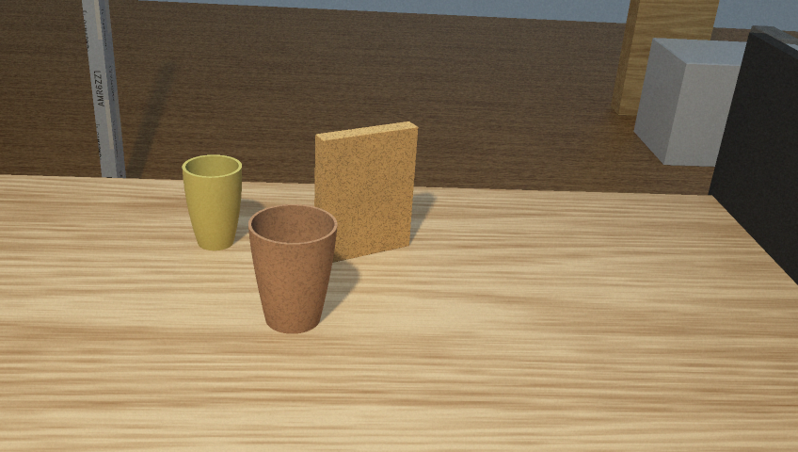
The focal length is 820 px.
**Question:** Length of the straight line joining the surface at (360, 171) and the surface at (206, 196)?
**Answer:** 0.152 m

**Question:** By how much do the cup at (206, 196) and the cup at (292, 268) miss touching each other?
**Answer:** 0.098 m

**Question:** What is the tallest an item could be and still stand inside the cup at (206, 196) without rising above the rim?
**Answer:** 0.082 m

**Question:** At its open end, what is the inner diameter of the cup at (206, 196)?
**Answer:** 0.052 m

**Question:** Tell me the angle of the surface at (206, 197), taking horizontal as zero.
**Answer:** 87 deg

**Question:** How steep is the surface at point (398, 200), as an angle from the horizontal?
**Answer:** 90 deg

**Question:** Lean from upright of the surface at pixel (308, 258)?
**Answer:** 5 deg

